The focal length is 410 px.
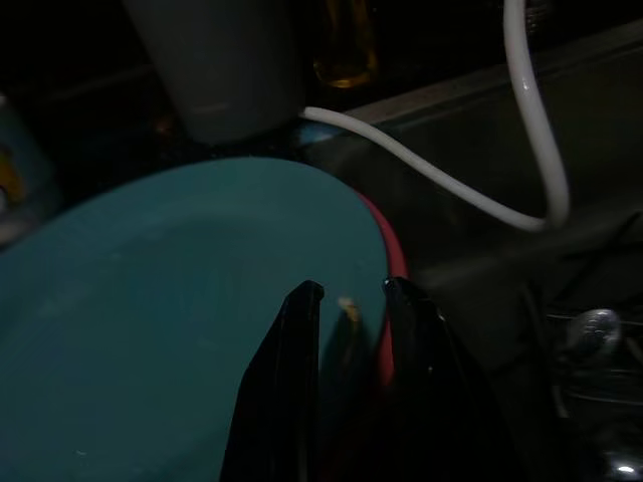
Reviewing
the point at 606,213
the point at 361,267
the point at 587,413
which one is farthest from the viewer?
the point at 606,213

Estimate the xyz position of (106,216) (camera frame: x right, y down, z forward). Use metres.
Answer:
(-0.126, -0.013, 0.240)

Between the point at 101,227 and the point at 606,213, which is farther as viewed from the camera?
the point at 606,213

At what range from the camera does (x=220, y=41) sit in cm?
28.0

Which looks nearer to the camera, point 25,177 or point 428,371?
point 428,371

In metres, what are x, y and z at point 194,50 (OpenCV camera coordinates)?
(-0.087, -0.129, 0.280)

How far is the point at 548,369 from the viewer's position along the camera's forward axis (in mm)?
361

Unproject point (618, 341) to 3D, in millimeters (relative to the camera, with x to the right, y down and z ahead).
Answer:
(267, 94, 362)

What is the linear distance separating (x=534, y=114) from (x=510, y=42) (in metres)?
0.044

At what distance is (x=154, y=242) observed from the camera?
212 millimetres

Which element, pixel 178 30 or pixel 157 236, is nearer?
pixel 157 236

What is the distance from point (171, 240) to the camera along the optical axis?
0.689ft

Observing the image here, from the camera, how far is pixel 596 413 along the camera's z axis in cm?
32.8

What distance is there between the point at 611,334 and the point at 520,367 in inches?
3.29

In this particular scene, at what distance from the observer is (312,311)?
0.292 ft

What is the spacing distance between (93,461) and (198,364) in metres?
0.040

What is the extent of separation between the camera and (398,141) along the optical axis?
1.179ft

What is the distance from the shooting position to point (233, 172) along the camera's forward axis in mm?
236

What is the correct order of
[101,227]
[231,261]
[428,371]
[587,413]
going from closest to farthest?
[428,371] < [231,261] < [101,227] < [587,413]

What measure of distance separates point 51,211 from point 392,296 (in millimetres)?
303

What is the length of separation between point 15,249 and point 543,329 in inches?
16.65

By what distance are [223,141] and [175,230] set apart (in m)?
0.125

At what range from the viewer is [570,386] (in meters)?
0.347
